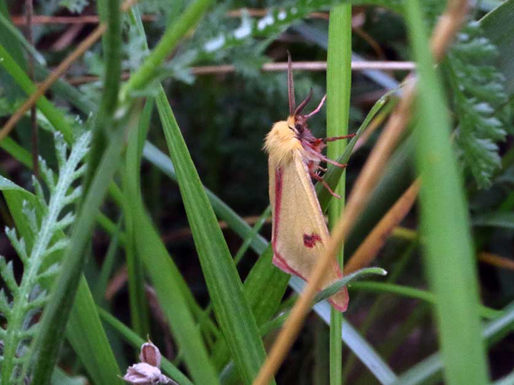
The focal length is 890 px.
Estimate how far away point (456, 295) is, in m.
0.065
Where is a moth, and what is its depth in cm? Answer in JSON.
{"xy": [299, 194], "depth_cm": 10.7}
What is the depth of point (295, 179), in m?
0.109
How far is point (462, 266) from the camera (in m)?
0.065
